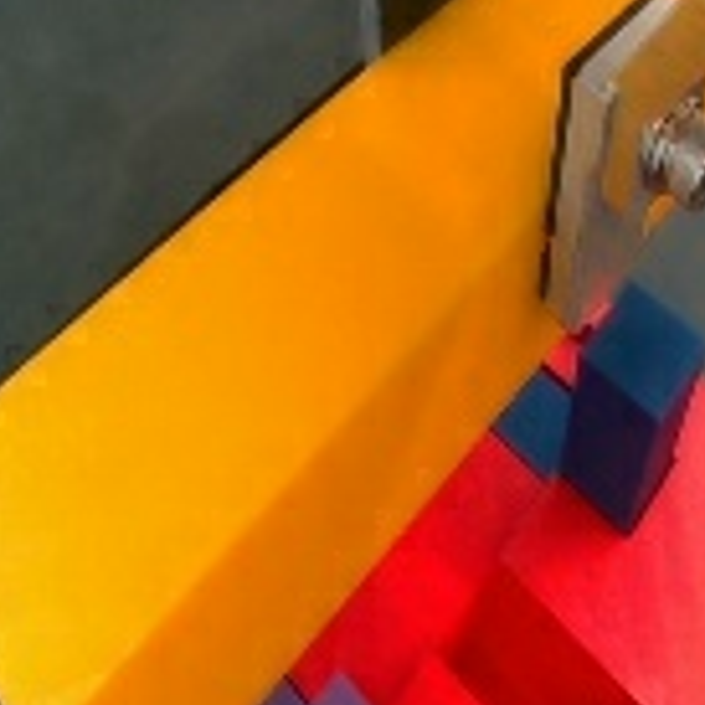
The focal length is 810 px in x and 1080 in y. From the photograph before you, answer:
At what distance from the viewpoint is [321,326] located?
5.01 inches

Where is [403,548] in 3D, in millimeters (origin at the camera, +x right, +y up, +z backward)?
(19, -53, -291)

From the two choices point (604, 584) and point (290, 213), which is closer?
point (290, 213)

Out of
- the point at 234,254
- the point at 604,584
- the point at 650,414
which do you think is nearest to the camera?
the point at 234,254

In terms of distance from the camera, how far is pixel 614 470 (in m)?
0.26

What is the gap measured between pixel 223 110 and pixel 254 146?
2.2cm

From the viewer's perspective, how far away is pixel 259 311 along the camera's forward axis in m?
0.13

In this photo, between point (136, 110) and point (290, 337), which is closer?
point (290, 337)

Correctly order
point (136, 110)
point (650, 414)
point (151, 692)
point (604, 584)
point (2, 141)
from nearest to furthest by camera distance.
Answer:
point (151, 692)
point (650, 414)
point (604, 584)
point (2, 141)
point (136, 110)

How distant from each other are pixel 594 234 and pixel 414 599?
0.552 ft

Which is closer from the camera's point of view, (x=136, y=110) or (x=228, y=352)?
(x=228, y=352)

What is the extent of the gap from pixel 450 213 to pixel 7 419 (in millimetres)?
72

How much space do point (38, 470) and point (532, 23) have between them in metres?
0.11

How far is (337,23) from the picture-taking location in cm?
47.1

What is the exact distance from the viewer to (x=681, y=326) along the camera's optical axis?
9.67 inches

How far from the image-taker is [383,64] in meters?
0.15

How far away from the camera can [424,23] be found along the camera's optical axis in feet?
0.53

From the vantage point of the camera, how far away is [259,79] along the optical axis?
450 millimetres

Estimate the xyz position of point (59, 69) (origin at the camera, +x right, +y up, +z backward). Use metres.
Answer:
(-0.139, 0.102, -0.402)

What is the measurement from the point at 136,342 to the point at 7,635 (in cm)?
3.6

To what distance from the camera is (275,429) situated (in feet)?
0.39

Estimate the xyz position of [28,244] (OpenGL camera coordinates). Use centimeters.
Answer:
(-15.1, 3.8, -39.7)

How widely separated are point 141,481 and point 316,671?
6.80 inches
